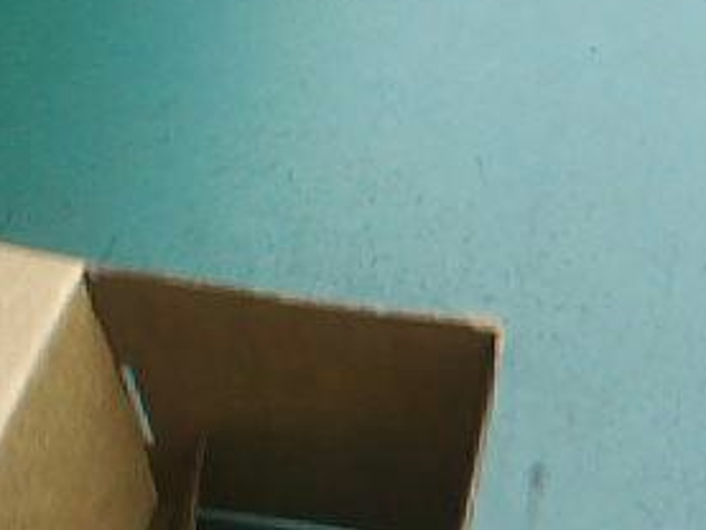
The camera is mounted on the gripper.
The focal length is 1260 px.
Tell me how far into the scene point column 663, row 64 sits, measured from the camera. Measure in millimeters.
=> 596
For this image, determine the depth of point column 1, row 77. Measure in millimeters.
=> 578
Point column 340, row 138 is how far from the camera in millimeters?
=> 566
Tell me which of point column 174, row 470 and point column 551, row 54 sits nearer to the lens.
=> point column 174, row 470
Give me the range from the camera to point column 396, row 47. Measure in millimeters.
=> 596
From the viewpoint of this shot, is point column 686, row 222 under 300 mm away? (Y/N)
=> N.
